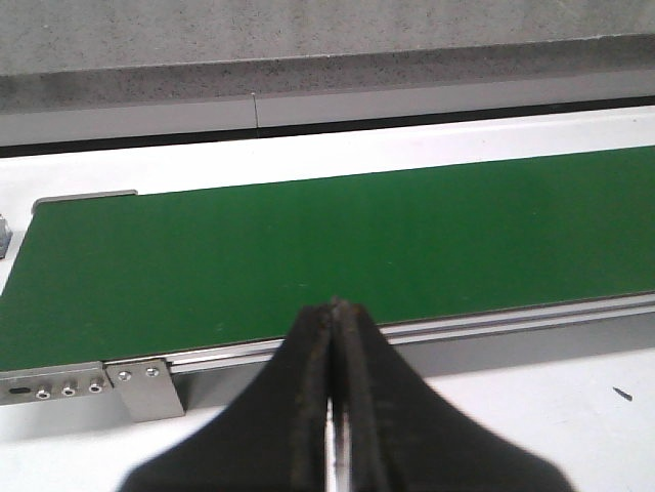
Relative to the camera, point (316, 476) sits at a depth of 6.5 cm.
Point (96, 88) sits 50.8 cm from the camera.
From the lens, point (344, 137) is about 57.8 cm away.
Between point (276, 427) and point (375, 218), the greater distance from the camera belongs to point (375, 218).
